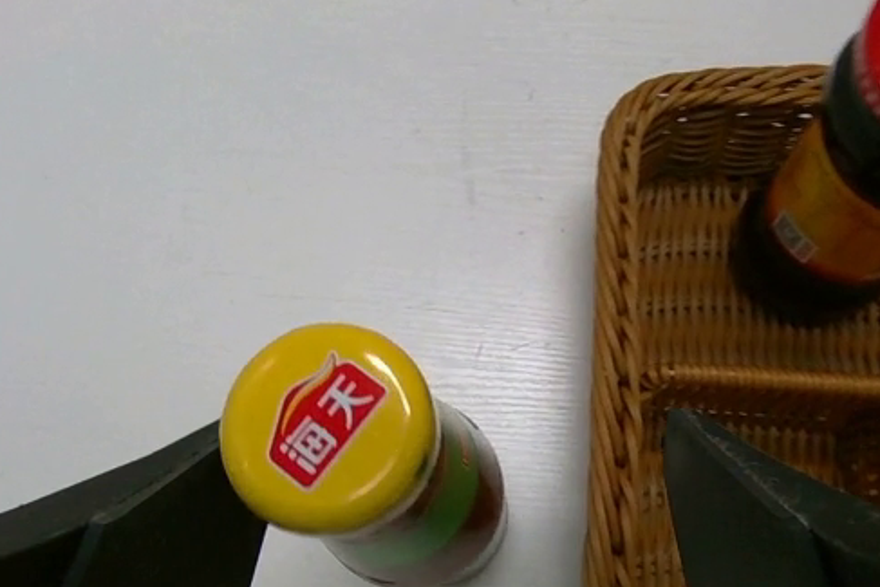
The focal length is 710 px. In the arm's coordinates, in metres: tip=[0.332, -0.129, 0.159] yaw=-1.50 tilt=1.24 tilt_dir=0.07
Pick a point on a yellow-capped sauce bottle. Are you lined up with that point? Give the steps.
Yellow-capped sauce bottle: at (331, 427)
Where the gripper would land if it went straight down: (469, 428)
Error right in the picture ≈ -0.019 m
Error up in the picture ≈ -0.012 m
Picture right, in the arm's axes = (cos(yaw), sin(yaw)) = (cos(-1.50), sin(-1.50)) = (0.071, -0.997)
Picture up, in the arm's axes = (-sin(yaw), cos(yaw)) = (0.997, 0.071)
Move = error right × picture right + error up × picture up = -0.019 × (0.071, -0.997) + (-0.012) × (0.997, 0.071) = (-0.013, 0.018) m
Target = tip + move = (0.332, -0.129) + (-0.013, 0.018) = (0.319, -0.111) m
Length of the move = √((-0.013)² + 0.018²) = 0.022 m
Lined up (within 0.02 m)? 0.022 ≥ 0.02, so no
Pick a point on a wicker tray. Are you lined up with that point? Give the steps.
Wicker tray: at (626, 445)
Where the gripper would land if it went straight down: (469, 428)
Error right in the picture ≈ 0.049 m
Error up in the picture ≈ 0.015 m, ignoring height (the point only appears below the landing spot because of the viewpoint)
Picture right, in the arm's axes = (cos(yaw), sin(yaw)) = (cos(-1.50), sin(-1.50)) = (0.071, -0.997)
Picture up, in the arm's axes = (-sin(yaw), cos(yaw)) = (0.997, 0.071)
Move = error right × picture right + error up × picture up = 0.049 × (0.071, -0.997) + 0.015 × (0.997, 0.071) = (0.018, -0.048) m
Target = tip + move = (0.332, -0.129) + (0.018, -0.048) = (0.350, -0.177) m
Length of the move = √(0.018² + (-0.048)²) = 0.051 m
Lined up (within 0.02 m)? 0.051 ≥ 0.02, so no
